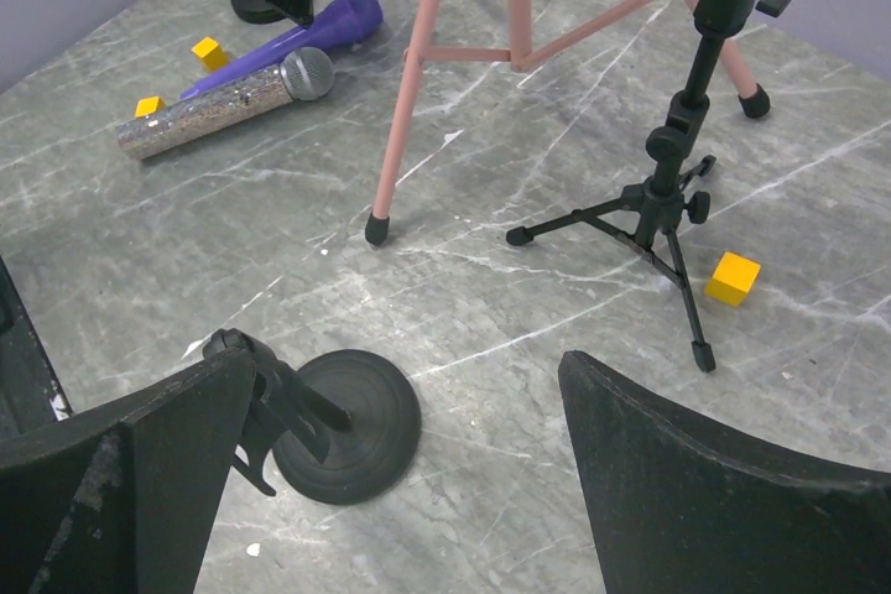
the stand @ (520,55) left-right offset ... Right by 90 millimetres
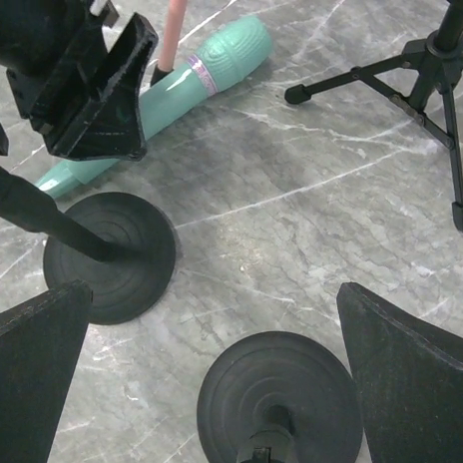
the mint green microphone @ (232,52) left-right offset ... Right by 9 millimetres
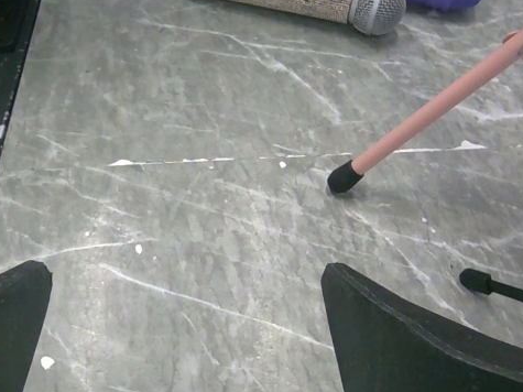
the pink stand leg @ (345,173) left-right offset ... Right by 120 millimetres
